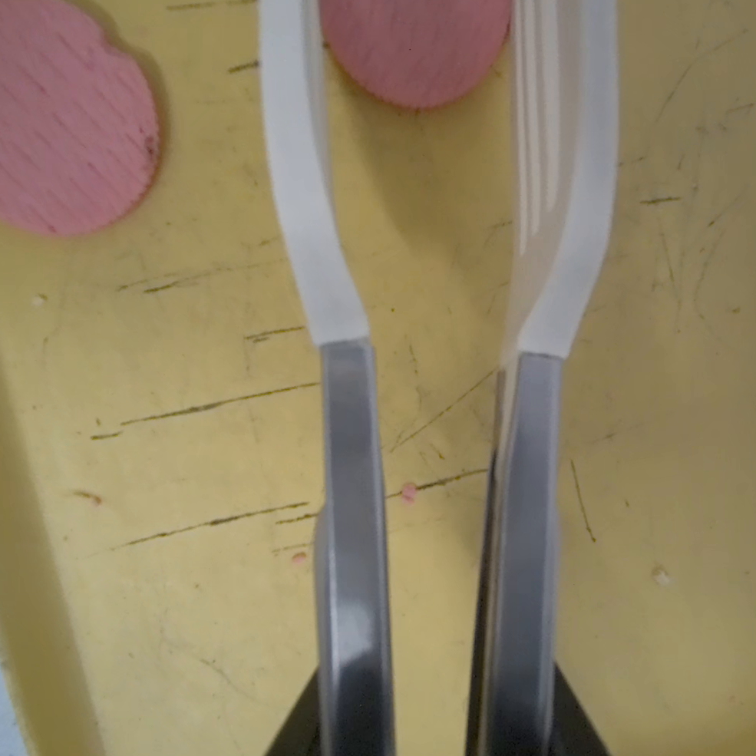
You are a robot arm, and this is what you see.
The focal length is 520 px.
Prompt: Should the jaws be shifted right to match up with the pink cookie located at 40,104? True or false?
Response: False

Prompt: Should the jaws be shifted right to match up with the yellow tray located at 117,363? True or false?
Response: False

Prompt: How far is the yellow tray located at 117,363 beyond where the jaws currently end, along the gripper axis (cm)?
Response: 4.6

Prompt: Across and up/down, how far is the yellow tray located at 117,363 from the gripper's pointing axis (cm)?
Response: 7.5 left and 4.0 up

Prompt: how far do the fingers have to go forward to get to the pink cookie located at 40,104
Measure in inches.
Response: 2.2

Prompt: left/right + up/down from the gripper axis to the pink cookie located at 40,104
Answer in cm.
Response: 8.2 left and 9.0 up

